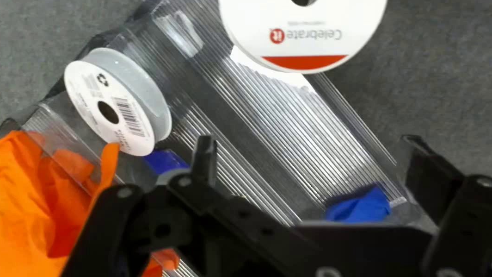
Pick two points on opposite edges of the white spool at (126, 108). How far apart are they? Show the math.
Actual size ≈ 7.0 cm
Edge pixels: (82, 59), (156, 142)
Apparent size = √((156 − 82)² + (142 − 59)²) = 111 px
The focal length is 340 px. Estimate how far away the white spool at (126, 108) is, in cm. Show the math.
Depth = focal length × actual size ÷ apparent size = 340 × 7.0 ÷ 111 = 21.4 cm
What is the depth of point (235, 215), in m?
0.090
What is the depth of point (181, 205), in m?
0.106
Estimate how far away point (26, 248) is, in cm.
20.3
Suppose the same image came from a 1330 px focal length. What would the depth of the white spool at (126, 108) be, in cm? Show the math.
Depth = focal length × actual size ÷ apparent size = 1330 × 7.0 ÷ 111 = 83.9 cm
